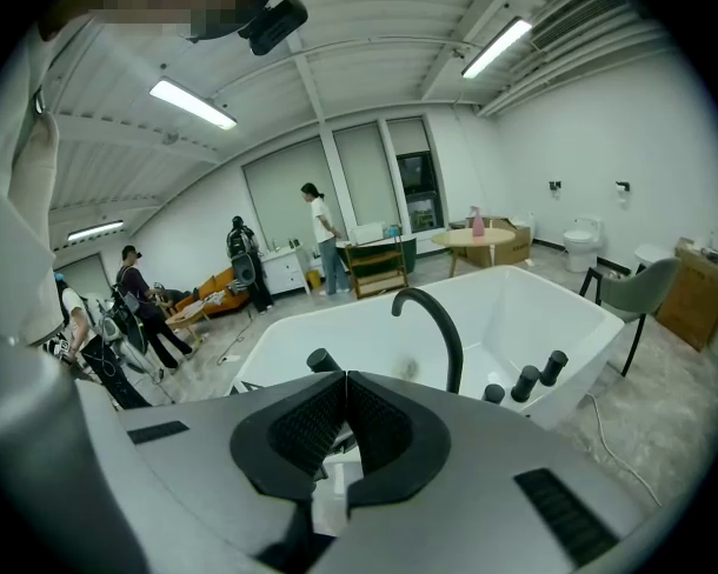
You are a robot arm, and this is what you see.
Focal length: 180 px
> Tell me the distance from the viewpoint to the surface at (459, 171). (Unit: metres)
2.60
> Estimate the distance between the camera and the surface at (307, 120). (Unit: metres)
2.06
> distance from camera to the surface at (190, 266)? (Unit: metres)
2.97
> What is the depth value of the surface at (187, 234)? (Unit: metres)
2.74
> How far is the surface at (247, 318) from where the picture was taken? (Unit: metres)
2.46
